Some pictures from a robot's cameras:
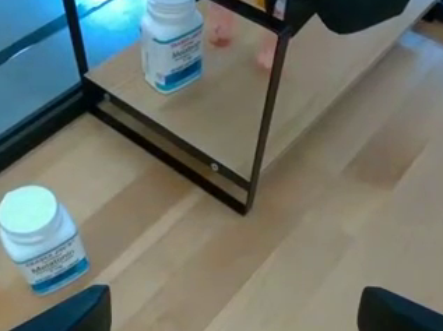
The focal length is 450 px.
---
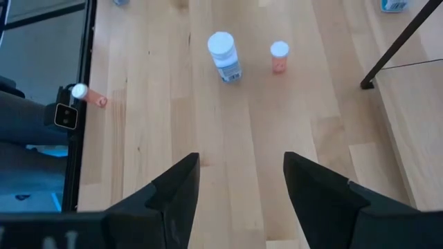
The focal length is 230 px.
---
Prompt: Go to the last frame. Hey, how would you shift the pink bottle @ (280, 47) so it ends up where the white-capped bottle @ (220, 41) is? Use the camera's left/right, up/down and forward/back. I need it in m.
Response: Left 0.090 meters, up 0.008 meters, back 0.000 meters

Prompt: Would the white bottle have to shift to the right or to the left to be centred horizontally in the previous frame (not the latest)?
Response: Right

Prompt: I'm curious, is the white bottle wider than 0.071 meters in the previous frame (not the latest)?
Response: No

